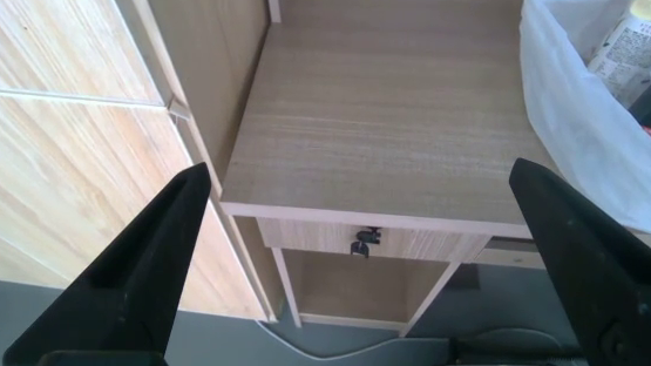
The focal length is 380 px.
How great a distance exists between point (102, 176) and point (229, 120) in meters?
0.165

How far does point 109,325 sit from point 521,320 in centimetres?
118.9

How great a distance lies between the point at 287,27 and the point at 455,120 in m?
0.292

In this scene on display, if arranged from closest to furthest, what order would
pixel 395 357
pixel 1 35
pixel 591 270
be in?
pixel 591 270
pixel 1 35
pixel 395 357

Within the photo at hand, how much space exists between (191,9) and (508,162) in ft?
1.239

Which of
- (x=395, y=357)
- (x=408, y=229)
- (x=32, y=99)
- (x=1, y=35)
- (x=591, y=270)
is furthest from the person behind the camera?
(x=395, y=357)

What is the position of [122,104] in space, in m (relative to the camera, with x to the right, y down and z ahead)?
(-0.183, -0.070, 0.351)

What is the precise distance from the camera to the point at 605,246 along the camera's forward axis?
0.302 ft

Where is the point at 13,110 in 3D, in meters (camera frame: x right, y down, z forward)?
(-0.305, -0.071, 0.377)

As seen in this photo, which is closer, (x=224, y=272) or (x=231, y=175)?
(x=231, y=175)

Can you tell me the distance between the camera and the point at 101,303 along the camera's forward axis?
0.076m

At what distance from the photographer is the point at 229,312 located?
943mm

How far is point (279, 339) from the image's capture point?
39.79 inches

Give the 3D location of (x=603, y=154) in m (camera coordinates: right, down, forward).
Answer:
(0.272, -0.028, 0.378)

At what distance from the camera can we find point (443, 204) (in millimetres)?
421

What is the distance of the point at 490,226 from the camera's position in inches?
16.28

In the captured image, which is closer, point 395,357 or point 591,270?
point 591,270

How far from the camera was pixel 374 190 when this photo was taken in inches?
16.93

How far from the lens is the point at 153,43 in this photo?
0.311m

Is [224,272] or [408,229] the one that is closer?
[408,229]

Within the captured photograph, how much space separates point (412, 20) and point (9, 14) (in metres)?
0.513

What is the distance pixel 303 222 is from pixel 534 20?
1.184ft

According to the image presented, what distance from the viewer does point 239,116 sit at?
52.0cm
